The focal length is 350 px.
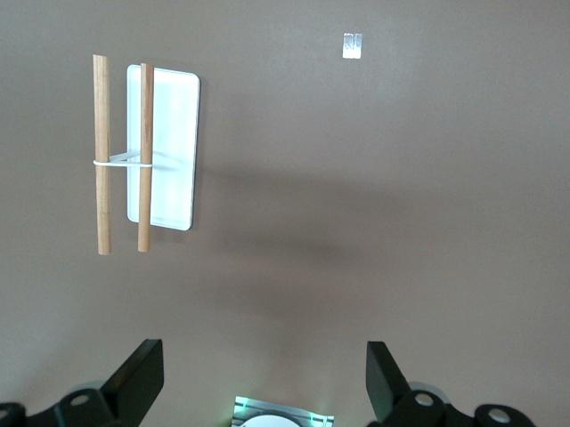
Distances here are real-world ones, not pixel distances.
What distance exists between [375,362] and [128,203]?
51.4cm

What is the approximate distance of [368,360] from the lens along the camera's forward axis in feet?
0.477

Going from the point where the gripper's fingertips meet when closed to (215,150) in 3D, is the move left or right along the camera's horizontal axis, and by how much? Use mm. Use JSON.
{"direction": "left", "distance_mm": 97}

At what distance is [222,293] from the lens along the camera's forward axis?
588 mm

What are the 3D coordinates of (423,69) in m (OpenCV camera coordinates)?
(0.180, -0.196, 0.455)

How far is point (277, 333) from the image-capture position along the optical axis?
603mm

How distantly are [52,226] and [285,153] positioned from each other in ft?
1.363

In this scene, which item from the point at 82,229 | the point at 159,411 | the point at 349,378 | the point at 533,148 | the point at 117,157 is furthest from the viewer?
the point at 159,411

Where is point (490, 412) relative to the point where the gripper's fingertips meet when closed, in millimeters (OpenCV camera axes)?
(67, -7, -68)

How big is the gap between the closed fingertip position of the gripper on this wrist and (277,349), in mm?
480

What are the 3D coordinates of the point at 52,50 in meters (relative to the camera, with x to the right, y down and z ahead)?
(-0.339, -0.241, 0.492)

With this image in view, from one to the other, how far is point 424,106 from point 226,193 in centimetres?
31.0

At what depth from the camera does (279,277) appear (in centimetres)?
56.9

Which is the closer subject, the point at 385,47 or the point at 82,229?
the point at 385,47

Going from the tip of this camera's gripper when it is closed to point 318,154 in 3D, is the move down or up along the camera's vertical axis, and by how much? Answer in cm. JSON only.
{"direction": "up", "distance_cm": 15.4}

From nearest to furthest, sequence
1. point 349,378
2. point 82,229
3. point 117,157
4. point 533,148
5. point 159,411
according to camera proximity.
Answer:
point 117,157 → point 533,148 → point 82,229 → point 349,378 → point 159,411

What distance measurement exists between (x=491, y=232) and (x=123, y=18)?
609mm

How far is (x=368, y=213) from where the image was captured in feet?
1.711

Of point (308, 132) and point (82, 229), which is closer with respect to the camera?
point (308, 132)

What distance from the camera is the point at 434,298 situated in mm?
554

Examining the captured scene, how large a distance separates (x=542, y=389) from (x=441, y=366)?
0.175 metres

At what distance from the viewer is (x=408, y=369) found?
60.0cm

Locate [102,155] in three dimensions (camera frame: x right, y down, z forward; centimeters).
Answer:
(-21.4, -7.2, 39.6)

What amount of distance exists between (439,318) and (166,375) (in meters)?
0.509

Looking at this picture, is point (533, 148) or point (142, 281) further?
point (142, 281)

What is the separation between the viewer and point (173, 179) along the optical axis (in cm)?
52.8

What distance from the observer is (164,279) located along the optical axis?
591mm
